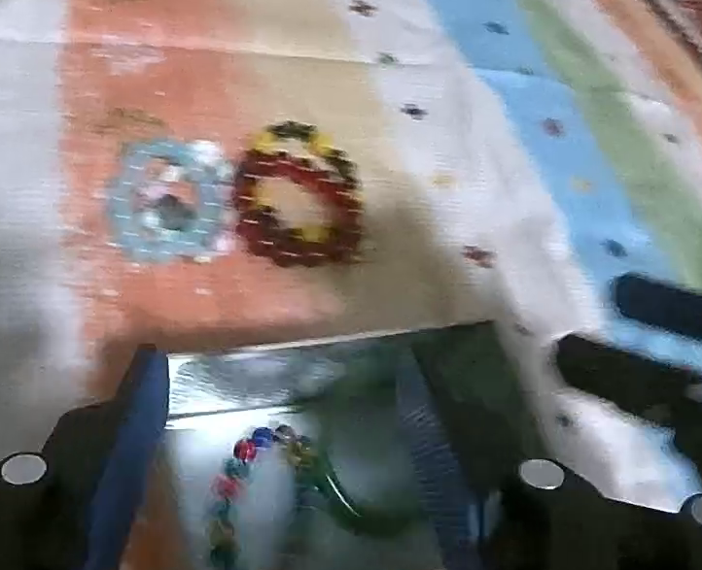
Can you tell how far the spot at pixel (6,225) is from the camera? Answer in centimeters. Format: JSON
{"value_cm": 24.6}
Next: the spot at pixel (258,333) or the spot at pixel (368,15), which is closer to the camera? Format: JSON
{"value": "spot at pixel (258,333)"}
Would the spot at pixel (686,160) be farther from the viewpoint than the spot at pixel (273,432)? Format: JSON
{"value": true}
Estimate, in the real 3D scene, the distance from the spot at pixel (273,432) to the spot at pixel (686,160). Answer in centimeters. Format: JSON
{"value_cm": 52.0}
At what distance from the camera does the spot at pixel (15,472) appear? Answer in centimeters. Format: JSON
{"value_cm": 7.2}
Please estimate how far the spot at pixel (368,15) lies from the spot at pixel (258,333). Answer in centimeters. Format: JSON
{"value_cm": 30.3}
What's the distance to the spot at pixel (688,106) from the camera position? Answer in centimeters. Format: JSON
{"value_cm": 62.7}
